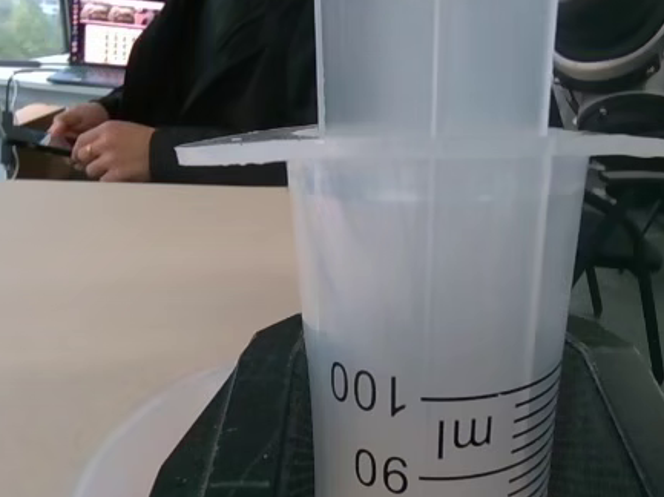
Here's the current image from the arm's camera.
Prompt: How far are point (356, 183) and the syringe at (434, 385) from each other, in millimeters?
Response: Somewhere around 24 mm.

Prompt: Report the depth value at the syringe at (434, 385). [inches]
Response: That's 3 in.

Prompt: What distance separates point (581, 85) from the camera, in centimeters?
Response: 31 cm, roughly.

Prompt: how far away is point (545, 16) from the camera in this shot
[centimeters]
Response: About 7 cm.

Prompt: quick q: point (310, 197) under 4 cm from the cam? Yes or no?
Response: No.

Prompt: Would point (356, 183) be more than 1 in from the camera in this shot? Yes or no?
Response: Yes.

